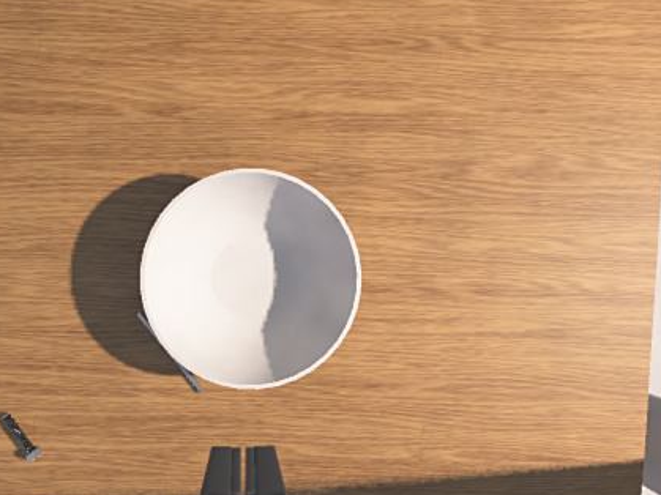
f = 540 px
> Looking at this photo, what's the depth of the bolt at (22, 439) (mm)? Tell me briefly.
About 401 mm.
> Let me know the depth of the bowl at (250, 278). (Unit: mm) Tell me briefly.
About 435 mm.
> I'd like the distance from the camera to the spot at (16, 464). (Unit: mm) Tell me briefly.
About 408 mm.
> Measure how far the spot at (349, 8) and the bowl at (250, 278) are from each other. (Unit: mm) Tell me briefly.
Around 231 mm.
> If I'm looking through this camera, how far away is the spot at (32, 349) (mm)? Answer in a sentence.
I'd say 413 mm.
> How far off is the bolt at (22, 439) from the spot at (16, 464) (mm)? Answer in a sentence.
My estimate is 28 mm.
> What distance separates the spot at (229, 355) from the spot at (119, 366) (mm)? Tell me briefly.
Around 97 mm.
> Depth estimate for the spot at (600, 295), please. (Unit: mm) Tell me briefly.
Roughly 476 mm.
